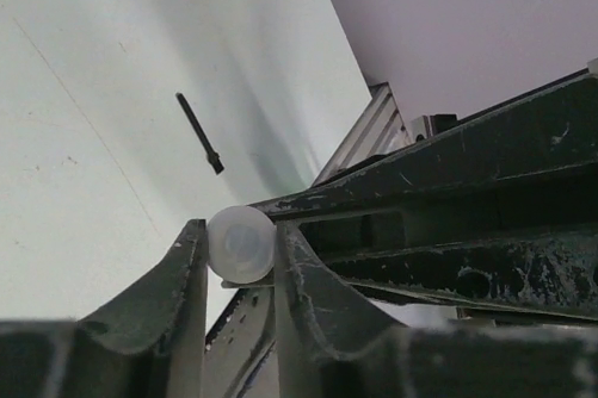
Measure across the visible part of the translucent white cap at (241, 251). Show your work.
Physical span ≈ 2.1 cm
Edges: (240, 206), (243, 286)
Apparent span = √((243 − 240)² + (286 − 206)²) = 80 px
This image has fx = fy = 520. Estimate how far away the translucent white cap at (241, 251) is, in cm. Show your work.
Distance = focal length × physical span ÷ apparent span = 520 × 2.1 ÷ 80 = 13.7 cm
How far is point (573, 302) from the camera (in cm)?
12.3
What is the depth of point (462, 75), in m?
0.71
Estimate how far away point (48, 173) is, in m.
0.34
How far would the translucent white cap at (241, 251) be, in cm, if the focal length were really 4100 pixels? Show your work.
Distance = focal length × physical span ÷ apparent span = 4100 × 2.1 ÷ 80 = 107.6 cm
